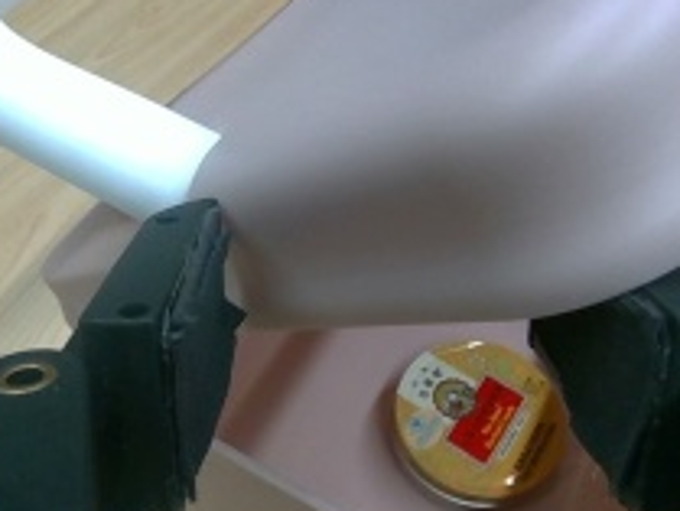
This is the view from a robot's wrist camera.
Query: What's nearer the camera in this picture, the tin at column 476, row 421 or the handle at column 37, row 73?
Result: The handle.
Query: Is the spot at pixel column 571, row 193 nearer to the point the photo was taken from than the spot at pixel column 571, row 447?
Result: Yes.
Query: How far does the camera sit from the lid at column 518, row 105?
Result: Approx. 72 millimetres.
